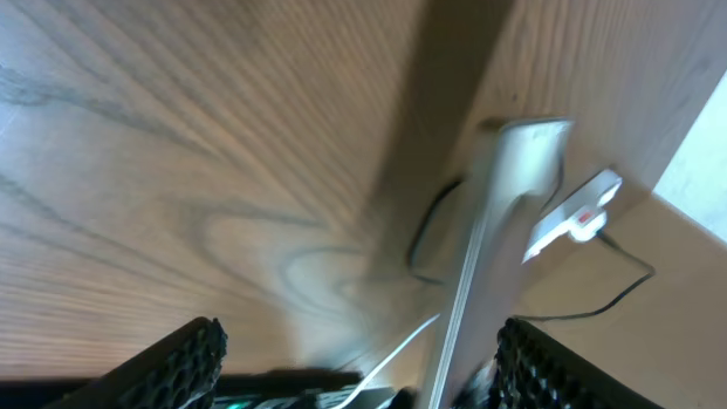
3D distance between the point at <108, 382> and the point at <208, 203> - 16 cm
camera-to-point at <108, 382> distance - 6 cm
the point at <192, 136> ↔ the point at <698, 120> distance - 84 cm
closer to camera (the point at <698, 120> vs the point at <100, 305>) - the point at <100, 305>
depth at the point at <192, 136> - 18 cm
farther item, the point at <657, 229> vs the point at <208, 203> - the point at <657, 229>
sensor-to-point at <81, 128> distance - 15 cm
